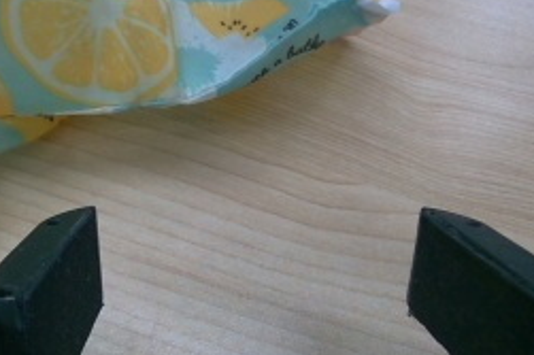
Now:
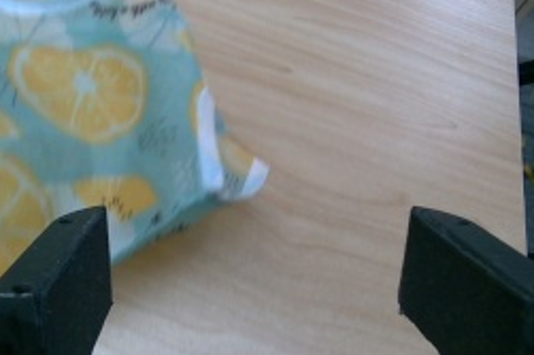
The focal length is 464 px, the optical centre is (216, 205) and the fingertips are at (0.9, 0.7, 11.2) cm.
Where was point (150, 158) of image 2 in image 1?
out of view
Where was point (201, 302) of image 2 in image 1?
[326, 155]
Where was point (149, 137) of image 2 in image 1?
out of view
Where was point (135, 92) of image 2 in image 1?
out of view
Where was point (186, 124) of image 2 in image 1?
out of view
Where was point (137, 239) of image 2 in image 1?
[266, 50]
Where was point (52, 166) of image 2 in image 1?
out of view
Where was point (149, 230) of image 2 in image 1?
[281, 39]
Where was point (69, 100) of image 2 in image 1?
out of view
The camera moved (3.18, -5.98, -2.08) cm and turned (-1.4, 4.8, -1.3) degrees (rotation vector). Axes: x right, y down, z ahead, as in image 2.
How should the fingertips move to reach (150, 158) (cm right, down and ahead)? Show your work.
Same point in image 1: out of view, so can't triangulate
Estimated depth ≈ 16.9 cm
Right of the camera = (x - centre x) · depth / focal length = (150 - 216) · 16.9 / 464 = -2.4 cm
Down from the camera = (y - centre y) · depth / focal length = (158 - 205) · 16.9 / 464 = -1.7 cm
From the fingertips = (right, down, depth) - fingertips = (-2.4, -1.7, 16.9) - (0.9, 0.7, 11.2) = (-3.3, -2.4, 5.7) cm
Would the fingertips close on that exact spot? no
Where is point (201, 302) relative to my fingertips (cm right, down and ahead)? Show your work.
Same point in image 1: (326, 155)
Lens distortion: small
With the camera's turn undone = (326, 155) rotated by (1.4, -4.8, 1.3) degrees = (287, 146)
Shift in y = 146 - 302 = -156 px
Pixels from centre = 146 - 205 = -59 px
Depth = (focal length · move down - pixels from centre · move ahead) / shift = (464 · (-5.98) - (-59) · (-2.08)) / (-156) = (-2774.72 - 122.72) / (-156) = -2897.44 / (-156) = 18.6 cm
Right of the camera = (x - centre x) · depth / focal length = (201 - 216) · 18.6 / 464 = -0.6 cm
Down from the camera = (y - centre y) · depth / focal length = (302 - 205) · 18.6 / 464 = 3.9 cm
From the fingertips = (right, down, depth) - fingertips = (-0.6, 3.9, 18.6) - (0.9, 0.7, 11.2) = (-1.5, 3.2, 7.4) cm
Would the fingertips close on that exact spot? no
